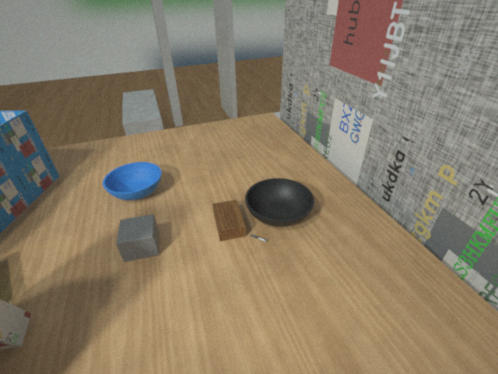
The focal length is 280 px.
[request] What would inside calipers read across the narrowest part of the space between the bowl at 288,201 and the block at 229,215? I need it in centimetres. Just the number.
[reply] 1.0
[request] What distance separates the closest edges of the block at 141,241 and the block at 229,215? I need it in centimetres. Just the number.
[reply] 7.3
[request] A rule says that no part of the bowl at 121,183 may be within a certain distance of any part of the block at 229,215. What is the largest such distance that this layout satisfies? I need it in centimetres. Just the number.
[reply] 9.2
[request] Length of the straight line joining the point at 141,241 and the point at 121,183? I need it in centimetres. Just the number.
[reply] 16.0
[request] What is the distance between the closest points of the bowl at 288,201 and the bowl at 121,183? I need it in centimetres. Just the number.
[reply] 13.2
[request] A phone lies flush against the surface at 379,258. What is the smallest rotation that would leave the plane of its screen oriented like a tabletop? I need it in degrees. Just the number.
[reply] 0
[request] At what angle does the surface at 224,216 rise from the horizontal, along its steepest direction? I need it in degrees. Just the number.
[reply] 0
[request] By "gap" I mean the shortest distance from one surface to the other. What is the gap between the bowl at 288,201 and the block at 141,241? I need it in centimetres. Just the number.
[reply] 11.3
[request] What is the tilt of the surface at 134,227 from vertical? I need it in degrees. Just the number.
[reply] 90
